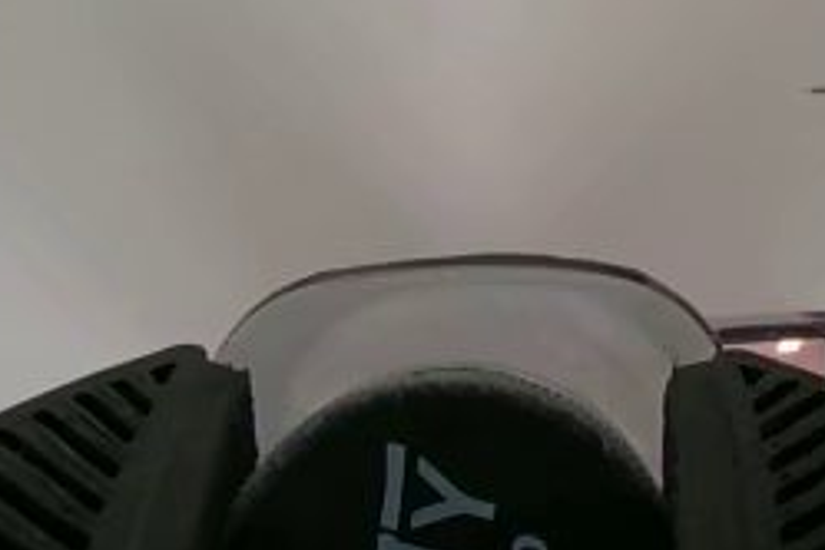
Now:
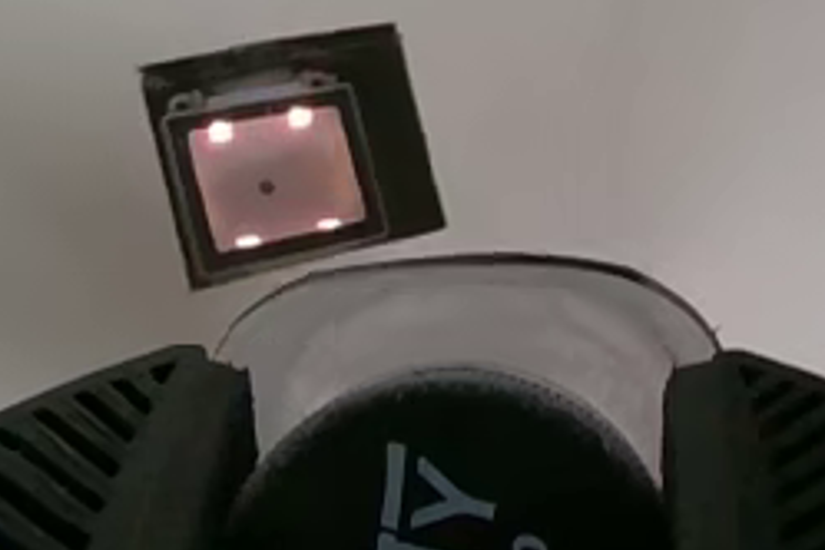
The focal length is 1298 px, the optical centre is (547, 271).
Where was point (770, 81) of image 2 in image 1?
out of view
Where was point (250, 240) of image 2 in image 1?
hidden
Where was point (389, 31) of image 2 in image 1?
out of view
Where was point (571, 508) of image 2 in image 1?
on the gripper
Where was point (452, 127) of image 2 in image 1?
out of view
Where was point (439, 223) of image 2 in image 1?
out of view
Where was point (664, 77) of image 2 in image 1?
out of view
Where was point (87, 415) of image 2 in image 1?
on the gripper
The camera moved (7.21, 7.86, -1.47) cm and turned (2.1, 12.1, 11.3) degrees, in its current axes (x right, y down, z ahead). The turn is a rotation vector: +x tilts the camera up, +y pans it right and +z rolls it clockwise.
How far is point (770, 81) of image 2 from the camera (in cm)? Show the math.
Match in image 1: out of view, so can't triangulate
Depth ≈ 39.5 cm
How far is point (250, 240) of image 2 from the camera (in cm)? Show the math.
Match in image 1: hidden, so can't triangulate
Depth ≈ 34.6 cm
